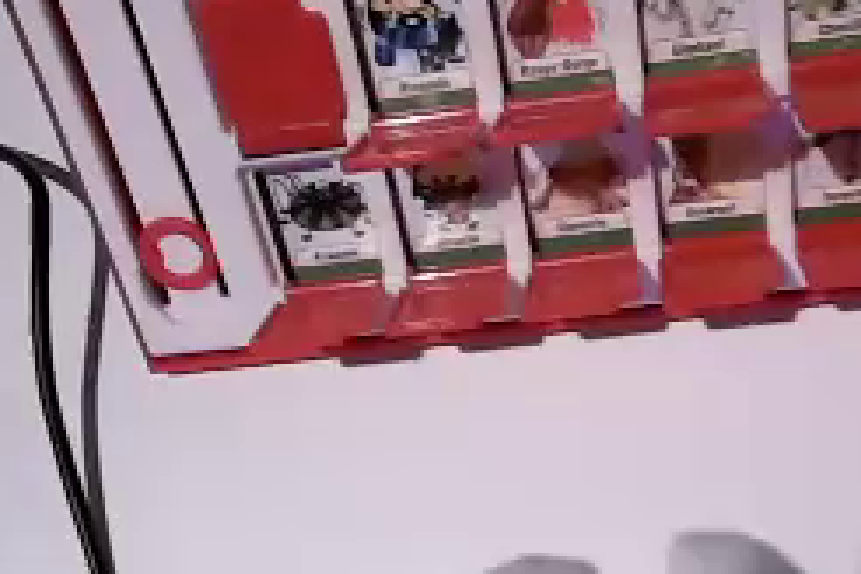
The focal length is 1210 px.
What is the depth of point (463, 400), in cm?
31.0
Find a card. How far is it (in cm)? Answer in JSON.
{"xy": [551, 1], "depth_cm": 26.3}
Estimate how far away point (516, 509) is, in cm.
30.3
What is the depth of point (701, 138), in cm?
27.6
